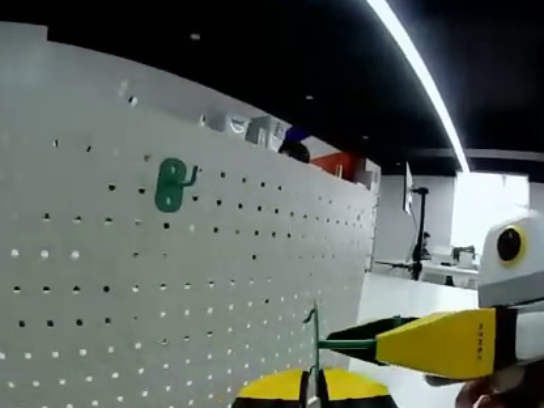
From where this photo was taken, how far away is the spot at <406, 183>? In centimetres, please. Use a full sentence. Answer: Along the camera's viewing axis, the spot at <406, 183> is 194.7cm out.
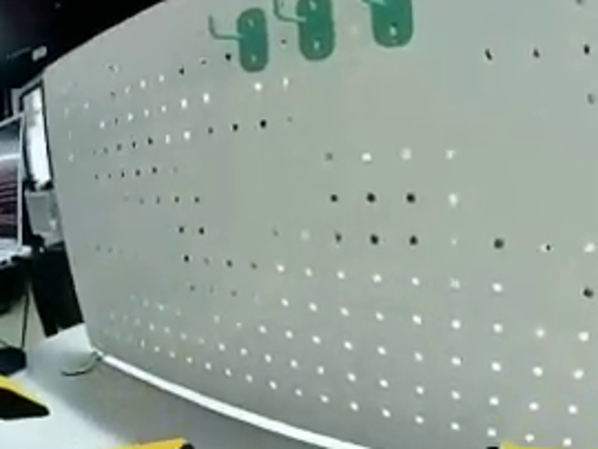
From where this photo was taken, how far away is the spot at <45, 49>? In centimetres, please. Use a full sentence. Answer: Along the camera's viewing axis, the spot at <45, 49> is 59.4cm out.
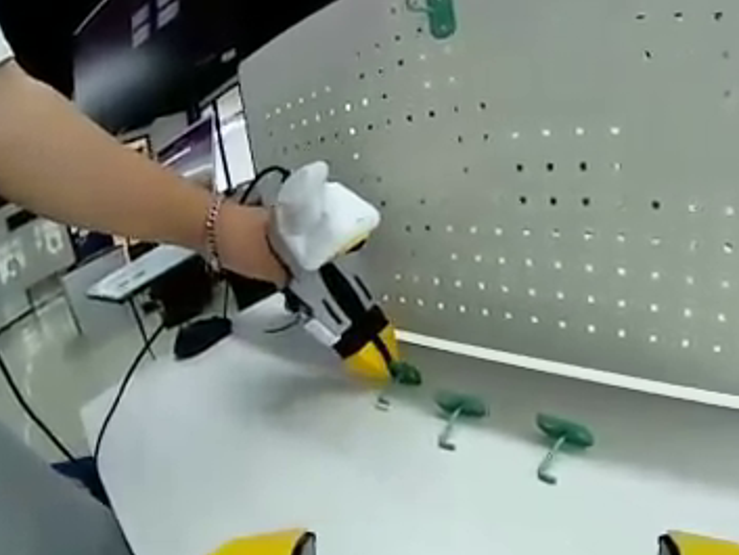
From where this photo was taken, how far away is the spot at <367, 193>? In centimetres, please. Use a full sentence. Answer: Along the camera's viewing axis, the spot at <367, 193> is 44.9cm out.
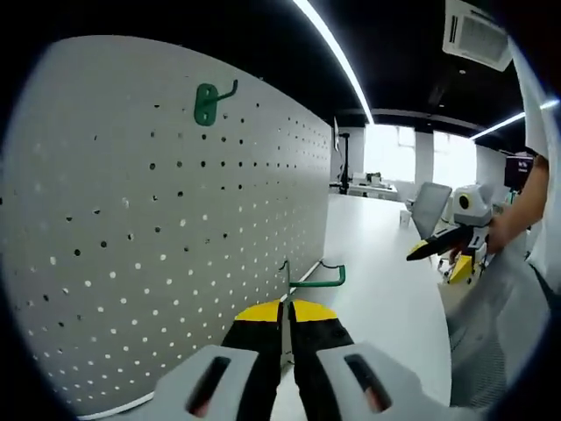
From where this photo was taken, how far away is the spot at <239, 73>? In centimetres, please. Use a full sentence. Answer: Along the camera's viewing axis, the spot at <239, 73> is 16.6cm out.
